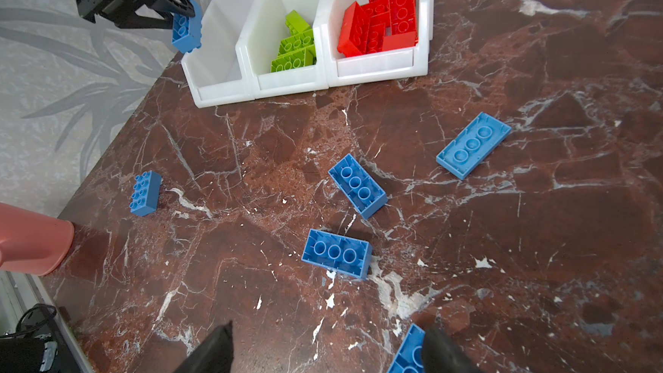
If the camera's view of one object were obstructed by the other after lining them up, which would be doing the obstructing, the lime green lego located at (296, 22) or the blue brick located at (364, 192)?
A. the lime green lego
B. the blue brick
B.
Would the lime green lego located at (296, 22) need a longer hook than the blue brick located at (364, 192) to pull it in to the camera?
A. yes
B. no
A.
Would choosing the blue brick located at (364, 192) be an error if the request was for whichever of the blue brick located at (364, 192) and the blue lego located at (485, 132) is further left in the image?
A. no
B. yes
A.
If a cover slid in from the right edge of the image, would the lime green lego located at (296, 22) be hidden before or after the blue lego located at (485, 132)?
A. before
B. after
B.
